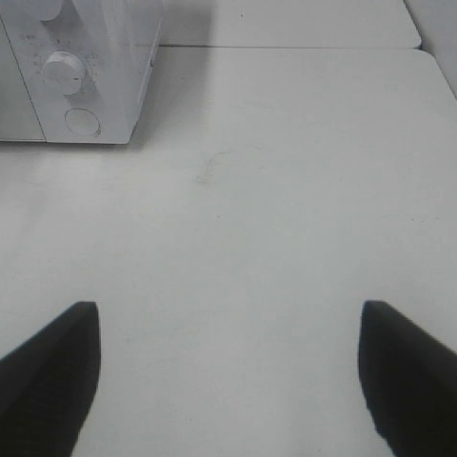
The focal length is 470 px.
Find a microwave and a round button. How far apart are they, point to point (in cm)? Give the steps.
Microwave: at (22, 70), depth ~ 46.4 cm
Round button: at (64, 70), depth ~ 44.5 cm
Difference across the image ~ 4.7 cm
Depth difference = 46.4 - 44.5 = 1.9 cm
Total distance = sqrt(difference across the image**2 + depth difference**2) = sqrt(4.7**2 + 1.9**2) = 5.1 cm
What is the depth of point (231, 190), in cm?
50.4
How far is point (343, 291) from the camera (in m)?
0.420
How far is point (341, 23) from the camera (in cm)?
74.7
